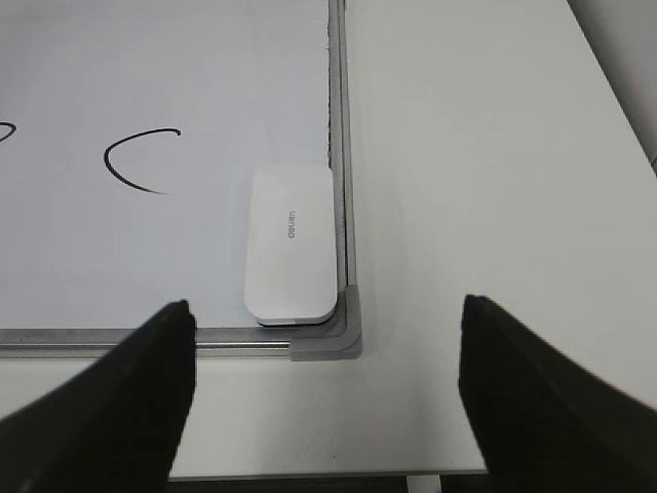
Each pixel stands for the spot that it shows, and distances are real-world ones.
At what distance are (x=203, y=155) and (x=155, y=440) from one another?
364 millimetres

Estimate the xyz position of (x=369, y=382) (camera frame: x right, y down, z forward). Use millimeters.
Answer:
(25, 101, 328)

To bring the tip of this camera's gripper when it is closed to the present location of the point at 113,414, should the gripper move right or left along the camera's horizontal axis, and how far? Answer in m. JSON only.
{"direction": "left", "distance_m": 0.032}

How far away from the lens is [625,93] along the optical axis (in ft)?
1.67

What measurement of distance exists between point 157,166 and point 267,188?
4.22 inches

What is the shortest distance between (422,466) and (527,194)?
0.756 ft

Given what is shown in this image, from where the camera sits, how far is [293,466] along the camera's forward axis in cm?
30.1

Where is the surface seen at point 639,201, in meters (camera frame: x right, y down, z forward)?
(0.249, -0.021, 0.411)

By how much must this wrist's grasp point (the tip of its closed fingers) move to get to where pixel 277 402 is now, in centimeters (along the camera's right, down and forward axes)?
(-3.3, 8.5, 20.1)

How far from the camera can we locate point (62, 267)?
37.4cm

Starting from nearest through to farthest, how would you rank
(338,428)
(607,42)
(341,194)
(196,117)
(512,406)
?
(512,406), (338,428), (341,194), (196,117), (607,42)

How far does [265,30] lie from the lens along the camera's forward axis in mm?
538

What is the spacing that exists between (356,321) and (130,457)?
0.26 meters

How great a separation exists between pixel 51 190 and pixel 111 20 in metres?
0.23

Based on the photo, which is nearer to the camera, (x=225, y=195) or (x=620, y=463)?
(x=620, y=463)

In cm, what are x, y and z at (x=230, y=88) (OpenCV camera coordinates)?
(-9.6, -13.3, 48.5)

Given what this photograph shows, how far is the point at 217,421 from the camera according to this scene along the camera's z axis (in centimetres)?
31.5

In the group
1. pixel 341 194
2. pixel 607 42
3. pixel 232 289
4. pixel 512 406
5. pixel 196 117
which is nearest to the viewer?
pixel 512 406

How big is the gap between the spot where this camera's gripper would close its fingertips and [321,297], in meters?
0.21

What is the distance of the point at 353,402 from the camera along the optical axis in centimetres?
32.2

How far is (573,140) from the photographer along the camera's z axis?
0.45 meters

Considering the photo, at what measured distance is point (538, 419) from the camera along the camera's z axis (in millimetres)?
83

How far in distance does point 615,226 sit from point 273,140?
288 mm

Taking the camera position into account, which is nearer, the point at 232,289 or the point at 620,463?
the point at 620,463

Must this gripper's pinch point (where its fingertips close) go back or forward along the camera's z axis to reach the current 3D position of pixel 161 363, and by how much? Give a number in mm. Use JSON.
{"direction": "back", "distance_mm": 24}

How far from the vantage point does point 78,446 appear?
0.07 metres

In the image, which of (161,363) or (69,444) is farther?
(161,363)
